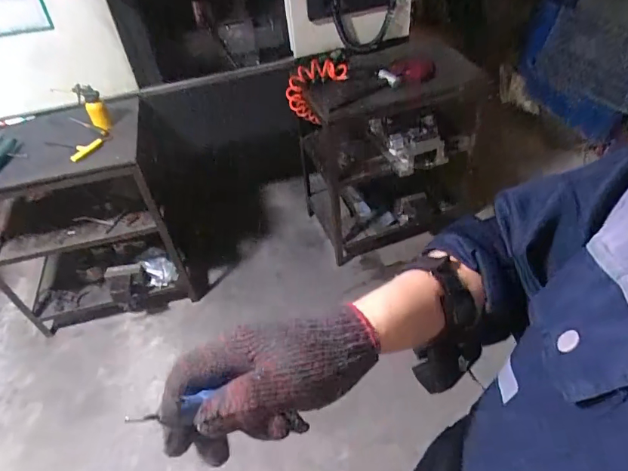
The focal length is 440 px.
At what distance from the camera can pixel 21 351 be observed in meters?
1.72

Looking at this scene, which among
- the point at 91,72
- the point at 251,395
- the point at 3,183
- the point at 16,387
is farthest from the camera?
the point at 16,387

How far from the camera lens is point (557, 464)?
25.0cm

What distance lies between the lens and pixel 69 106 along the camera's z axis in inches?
54.61

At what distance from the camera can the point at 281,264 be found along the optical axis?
2.13 meters

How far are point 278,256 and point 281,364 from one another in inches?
73.03

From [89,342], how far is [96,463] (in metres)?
0.47

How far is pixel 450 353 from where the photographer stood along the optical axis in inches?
15.12

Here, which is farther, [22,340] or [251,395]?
[22,340]

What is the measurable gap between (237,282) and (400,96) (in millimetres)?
1073

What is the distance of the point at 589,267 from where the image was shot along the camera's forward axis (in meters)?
0.28

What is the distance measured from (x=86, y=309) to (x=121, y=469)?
56.6cm

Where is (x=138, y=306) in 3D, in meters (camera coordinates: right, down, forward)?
(-0.680, 0.274, 1.718)

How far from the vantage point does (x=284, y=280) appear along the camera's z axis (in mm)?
2130

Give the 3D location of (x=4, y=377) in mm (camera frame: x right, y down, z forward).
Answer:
(-1092, 499, 1562)

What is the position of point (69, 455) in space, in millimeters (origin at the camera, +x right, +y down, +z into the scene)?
(-748, 674, 1358)

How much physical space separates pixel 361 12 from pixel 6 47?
1062 millimetres

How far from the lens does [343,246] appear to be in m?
1.94

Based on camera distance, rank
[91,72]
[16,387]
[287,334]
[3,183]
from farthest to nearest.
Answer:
[16,387] > [91,72] > [3,183] > [287,334]

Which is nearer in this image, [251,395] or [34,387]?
[251,395]

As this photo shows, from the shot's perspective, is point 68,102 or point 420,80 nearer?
point 68,102

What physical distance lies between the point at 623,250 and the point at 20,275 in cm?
219.5

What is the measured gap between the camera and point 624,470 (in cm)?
21.3
